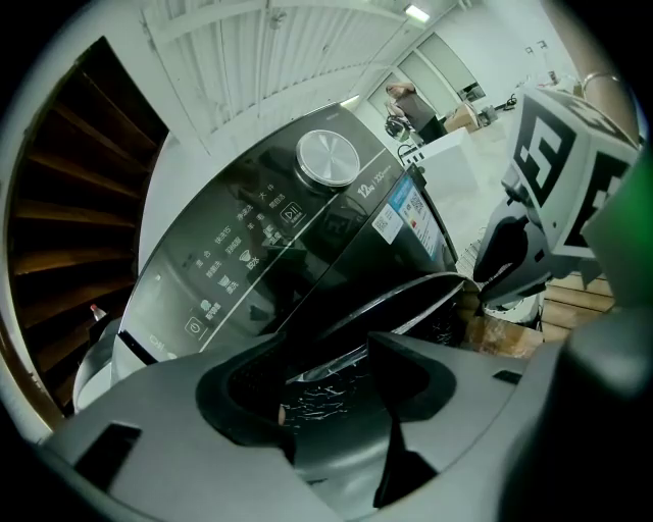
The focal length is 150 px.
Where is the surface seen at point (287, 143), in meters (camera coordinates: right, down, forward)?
(-0.042, -0.123, 0.139)

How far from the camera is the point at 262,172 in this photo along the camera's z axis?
0.131 meters

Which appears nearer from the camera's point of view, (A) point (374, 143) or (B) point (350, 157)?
(B) point (350, 157)

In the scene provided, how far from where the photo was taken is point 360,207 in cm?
16.6

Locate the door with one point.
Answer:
(408, 306)

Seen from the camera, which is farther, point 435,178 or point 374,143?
point 435,178

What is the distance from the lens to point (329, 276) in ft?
0.501

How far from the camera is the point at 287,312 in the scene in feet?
0.459

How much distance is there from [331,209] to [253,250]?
3.37 inches

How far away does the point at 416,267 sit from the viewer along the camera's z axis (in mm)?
194

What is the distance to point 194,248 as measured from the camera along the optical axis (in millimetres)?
112

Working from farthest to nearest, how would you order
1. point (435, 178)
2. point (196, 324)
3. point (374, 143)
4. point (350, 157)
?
point (435, 178) → point (374, 143) → point (350, 157) → point (196, 324)

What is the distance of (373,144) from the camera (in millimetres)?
179

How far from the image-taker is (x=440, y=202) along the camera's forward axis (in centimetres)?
184.3

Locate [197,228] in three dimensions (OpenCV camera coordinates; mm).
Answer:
(-115, -27, 112)

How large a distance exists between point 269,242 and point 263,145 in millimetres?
103

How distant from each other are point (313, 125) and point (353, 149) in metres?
0.059

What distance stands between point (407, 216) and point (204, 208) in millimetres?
234
